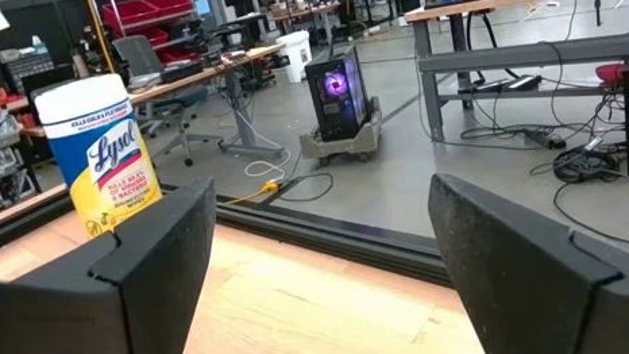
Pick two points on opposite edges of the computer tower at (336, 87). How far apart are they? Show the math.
Physical span ≈ 47.0 cm
Opposite edges: (330, 60), (348, 138)
Span in pixels = √((348 - 330)² + (138 - 60)²) = 80 px
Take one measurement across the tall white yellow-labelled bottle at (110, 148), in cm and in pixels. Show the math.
Physical span ≈ 9.9 cm
Opposite edges: (59, 167), (140, 138)
Span in pixels = √((140 - 59)² + (167 - 138)²) = 86 px
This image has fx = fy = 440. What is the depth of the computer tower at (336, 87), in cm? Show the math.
Distance = focal length · physical span / span in pixels = 440 · 47.0 / 80 = 258.5 cm
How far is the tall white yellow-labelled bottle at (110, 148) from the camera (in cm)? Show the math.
Distance = focal length · physical span / span in pixels = 440 · 9.9 / 86 = 50.7 cm
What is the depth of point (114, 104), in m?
0.523
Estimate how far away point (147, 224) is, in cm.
7.6
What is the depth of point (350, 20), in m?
4.839
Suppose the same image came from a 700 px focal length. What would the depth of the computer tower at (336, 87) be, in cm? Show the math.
Distance = focal length · physical span / span in pixels = 700 · 47.0 / 80 = 411.2 cm
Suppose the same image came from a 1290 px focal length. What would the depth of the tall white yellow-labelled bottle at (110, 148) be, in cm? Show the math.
Distance = focal length · physical span / span in pixels = 1290 · 9.9 / 86 = 148.5 cm
